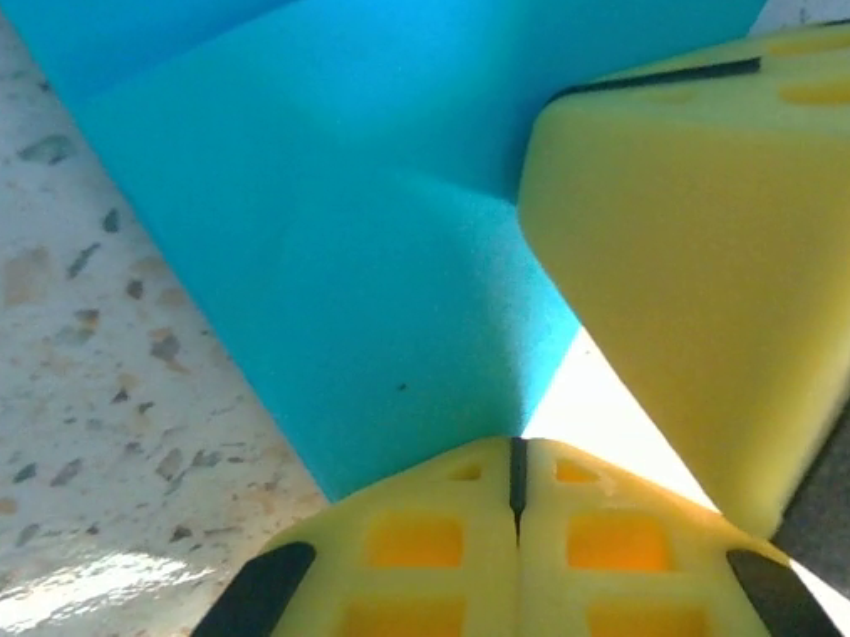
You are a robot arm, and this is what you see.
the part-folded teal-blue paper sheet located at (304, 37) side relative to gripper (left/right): left
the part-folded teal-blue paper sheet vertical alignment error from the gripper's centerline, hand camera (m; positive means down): -0.06
